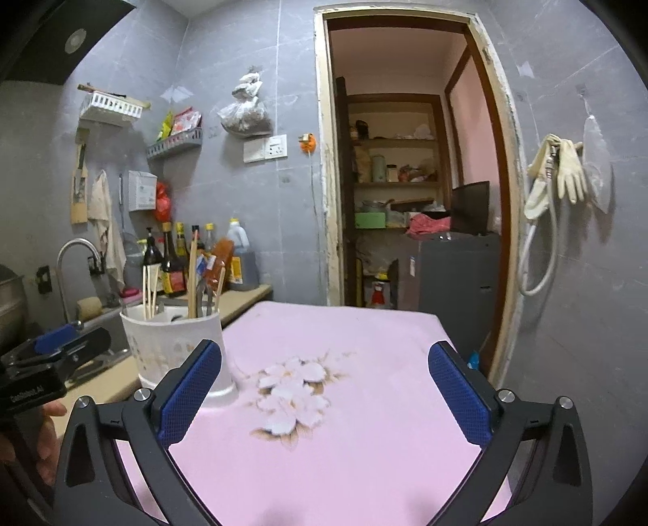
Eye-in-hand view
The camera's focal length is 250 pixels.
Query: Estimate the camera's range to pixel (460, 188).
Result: 137 centimeters.
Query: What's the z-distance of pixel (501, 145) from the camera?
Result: 70 centimeters.
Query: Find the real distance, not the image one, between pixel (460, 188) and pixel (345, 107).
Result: 99 centimeters.
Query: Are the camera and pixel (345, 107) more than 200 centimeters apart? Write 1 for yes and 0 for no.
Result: 0
